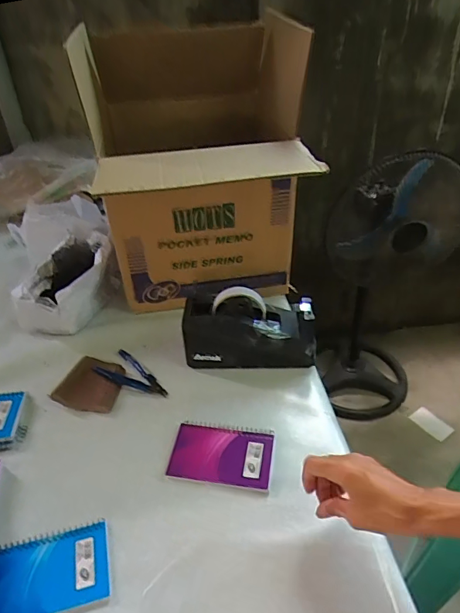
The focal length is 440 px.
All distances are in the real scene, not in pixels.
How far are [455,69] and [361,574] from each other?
1.801 m

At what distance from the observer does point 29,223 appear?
859mm

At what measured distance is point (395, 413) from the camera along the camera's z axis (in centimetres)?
171.2

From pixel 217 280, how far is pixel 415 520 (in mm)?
518

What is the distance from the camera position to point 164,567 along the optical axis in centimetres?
47.2

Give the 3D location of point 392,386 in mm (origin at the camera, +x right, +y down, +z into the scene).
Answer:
(642, 314, 1753)

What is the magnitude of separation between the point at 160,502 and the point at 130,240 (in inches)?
16.05

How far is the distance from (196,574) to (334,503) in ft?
0.539

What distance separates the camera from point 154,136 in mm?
984

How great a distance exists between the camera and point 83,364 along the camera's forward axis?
688 mm

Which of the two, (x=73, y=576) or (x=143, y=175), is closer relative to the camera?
(x=73, y=576)

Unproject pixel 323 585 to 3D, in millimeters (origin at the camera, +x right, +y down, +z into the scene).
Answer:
(95, 285, 452)

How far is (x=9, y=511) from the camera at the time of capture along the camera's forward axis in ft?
1.738

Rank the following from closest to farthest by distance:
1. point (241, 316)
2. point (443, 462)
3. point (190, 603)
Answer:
point (190, 603) → point (241, 316) → point (443, 462)

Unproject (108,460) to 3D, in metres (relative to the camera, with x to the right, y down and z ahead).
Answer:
(-0.160, 0.202, 0.577)

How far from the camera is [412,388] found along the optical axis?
5.819 ft

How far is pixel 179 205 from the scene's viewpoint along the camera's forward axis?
0.712m

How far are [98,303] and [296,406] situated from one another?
0.410 m

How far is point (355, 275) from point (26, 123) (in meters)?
1.191

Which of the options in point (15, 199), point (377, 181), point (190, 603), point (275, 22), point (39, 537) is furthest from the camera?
point (377, 181)

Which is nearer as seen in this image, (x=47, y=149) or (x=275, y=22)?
(x=275, y=22)

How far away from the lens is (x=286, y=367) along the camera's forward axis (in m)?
0.702

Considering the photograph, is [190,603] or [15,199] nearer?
[190,603]
